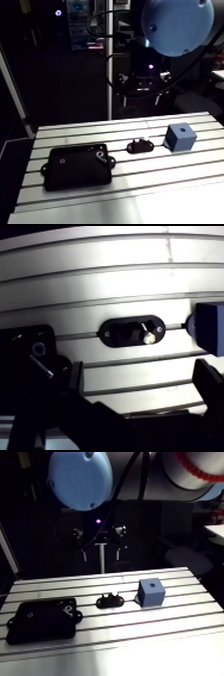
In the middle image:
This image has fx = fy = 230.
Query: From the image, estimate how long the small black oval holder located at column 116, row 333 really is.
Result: 4.3 inches
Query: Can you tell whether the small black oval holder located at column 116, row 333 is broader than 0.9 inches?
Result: Yes
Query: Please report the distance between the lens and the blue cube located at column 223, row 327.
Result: 11.3 inches
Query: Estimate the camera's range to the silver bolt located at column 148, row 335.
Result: 12.1 inches
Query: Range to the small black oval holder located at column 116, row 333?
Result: 13.4 inches
